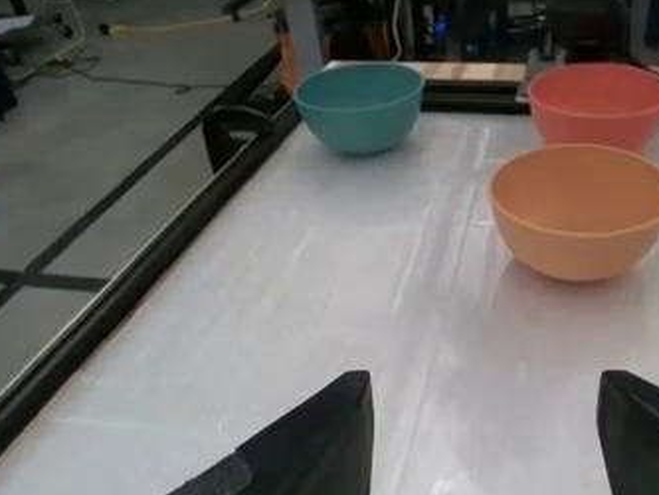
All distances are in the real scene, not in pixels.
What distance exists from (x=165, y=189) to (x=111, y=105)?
0.981 meters

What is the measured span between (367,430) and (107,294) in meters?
0.527

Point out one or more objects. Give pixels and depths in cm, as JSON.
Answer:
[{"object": "orange bowl", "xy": [582, 210], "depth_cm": 55.6}]

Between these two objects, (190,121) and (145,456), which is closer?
(145,456)

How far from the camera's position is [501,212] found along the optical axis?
1.615ft

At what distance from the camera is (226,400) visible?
47.5 centimetres

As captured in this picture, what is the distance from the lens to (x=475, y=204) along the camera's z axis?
63.2 centimetres

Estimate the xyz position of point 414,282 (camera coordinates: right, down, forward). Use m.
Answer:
(0.075, 0.030, 0.548)

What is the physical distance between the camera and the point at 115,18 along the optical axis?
4253 millimetres

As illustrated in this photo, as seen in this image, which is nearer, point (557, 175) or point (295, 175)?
point (557, 175)

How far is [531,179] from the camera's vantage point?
56.0 centimetres

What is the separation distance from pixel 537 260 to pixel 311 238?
0.228m

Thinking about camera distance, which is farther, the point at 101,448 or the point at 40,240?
the point at 40,240

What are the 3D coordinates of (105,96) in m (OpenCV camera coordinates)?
(-1.071, -0.733, 3.378)

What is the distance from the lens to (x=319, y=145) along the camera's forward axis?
0.793 metres

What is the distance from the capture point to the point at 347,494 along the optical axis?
84 millimetres

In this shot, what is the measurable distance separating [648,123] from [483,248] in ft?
0.682

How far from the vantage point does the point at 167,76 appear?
3478 millimetres
